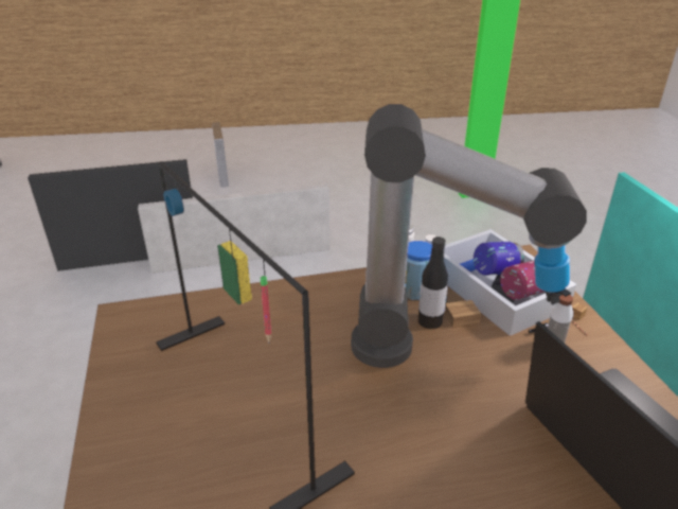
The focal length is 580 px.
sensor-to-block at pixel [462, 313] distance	1.39 metres
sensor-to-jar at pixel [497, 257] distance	1.42 metres
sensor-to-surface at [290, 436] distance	1.13 metres
